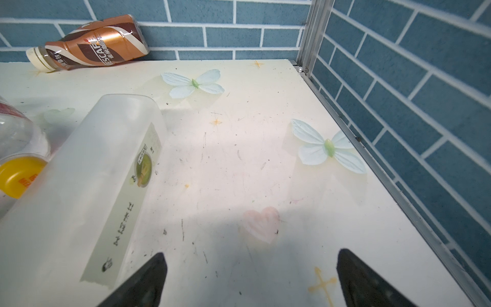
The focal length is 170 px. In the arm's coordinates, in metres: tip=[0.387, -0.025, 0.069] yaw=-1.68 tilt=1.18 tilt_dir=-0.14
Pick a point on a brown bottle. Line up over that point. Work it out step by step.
Brown bottle: pixel (104, 43)
Where the gripper would land: (243, 279)
Gap right in the picture ~ -0.231 m
Gap up in the picture ~ 0.300 m
Picture right, in the arm's axes = (cos(yaw), sin(yaw)) = (cos(-1.68), sin(-1.68)) = (-0.109, -0.994)
Picture up, in the arm's axes = (-sin(yaw), cos(yaw)) = (0.994, -0.109)
Move = gap right * picture right + gap up * picture up = -0.231 * (-0.109, -0.994) + 0.300 * (0.994, -0.109) = (0.323, 0.197) m
Goal = tip + move = (0.387, -0.025) + (0.323, 0.197) = (0.710, 0.172) m
Length of the move = sqrt(0.323**2 + 0.197**2) = 0.378 m
Already lined up (within 0.02 m)? 0.378 >= 0.02, so no
